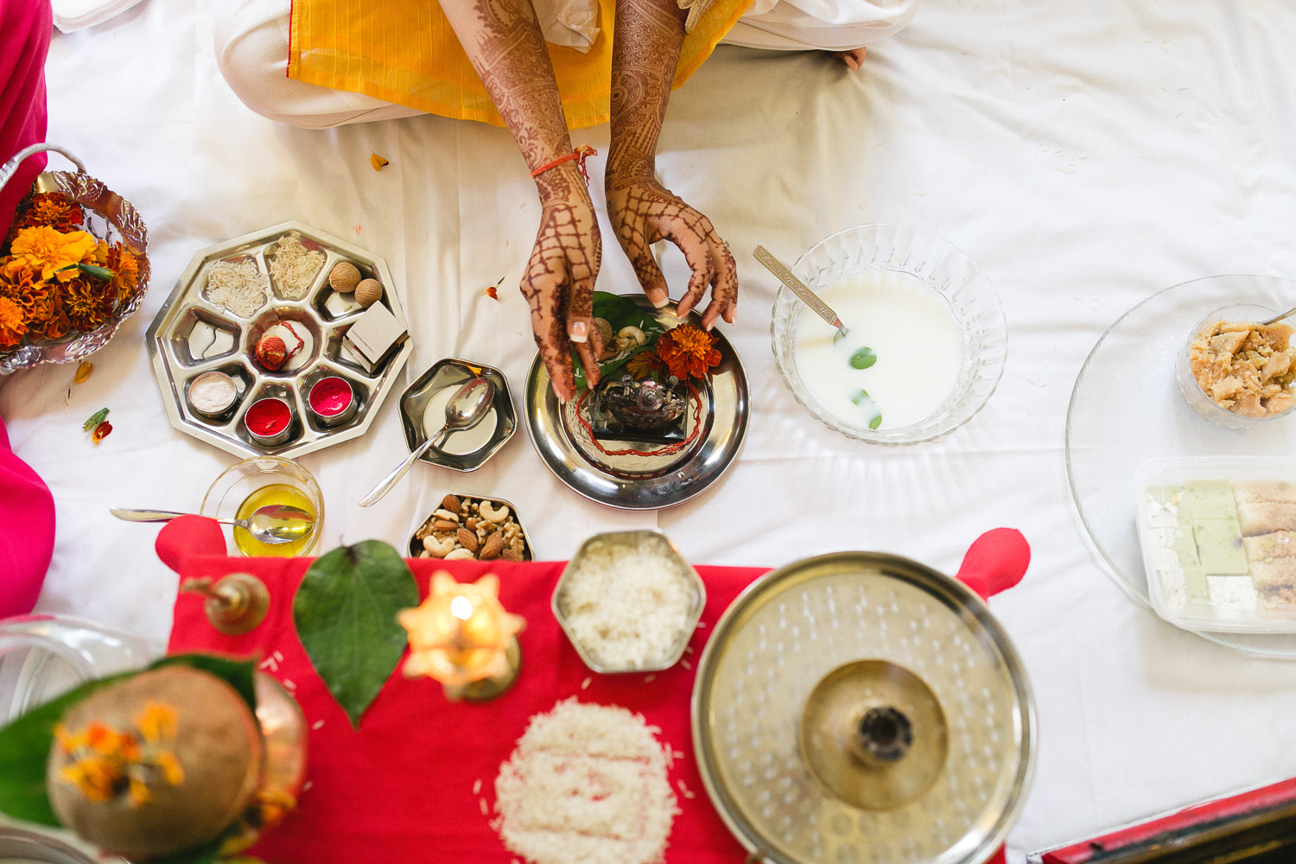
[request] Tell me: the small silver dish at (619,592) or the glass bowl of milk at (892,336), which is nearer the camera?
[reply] The nearer one is the small silver dish.
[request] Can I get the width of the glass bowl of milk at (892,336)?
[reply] Roughly 20.6 centimetres.
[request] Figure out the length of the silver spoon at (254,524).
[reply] I'd say 17.7 centimetres.
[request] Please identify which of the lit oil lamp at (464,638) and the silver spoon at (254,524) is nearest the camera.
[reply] The lit oil lamp is closer.
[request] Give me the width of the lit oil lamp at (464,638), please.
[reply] roughly 7.5 centimetres
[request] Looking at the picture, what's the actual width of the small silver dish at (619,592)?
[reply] Probably around 9.5 centimetres.
